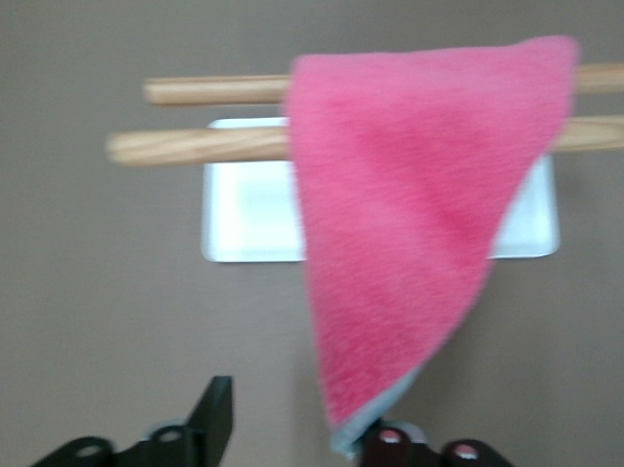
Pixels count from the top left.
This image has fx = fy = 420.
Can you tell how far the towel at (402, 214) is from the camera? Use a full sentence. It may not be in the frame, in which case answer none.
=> From the lens, the towel at (402, 214) is about 14.4 centimeters away.
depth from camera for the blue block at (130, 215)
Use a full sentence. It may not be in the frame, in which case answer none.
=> none
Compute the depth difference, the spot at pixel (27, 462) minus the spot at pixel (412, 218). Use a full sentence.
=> Along the viewing axis, the spot at pixel (27, 462) lies beyond the spot at pixel (412, 218) by 14.3 centimeters.
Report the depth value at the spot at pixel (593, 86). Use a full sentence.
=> Seen from the camera, the spot at pixel (593, 86) lies at a depth of 15.5 centimeters.
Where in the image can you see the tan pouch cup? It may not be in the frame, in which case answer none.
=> none
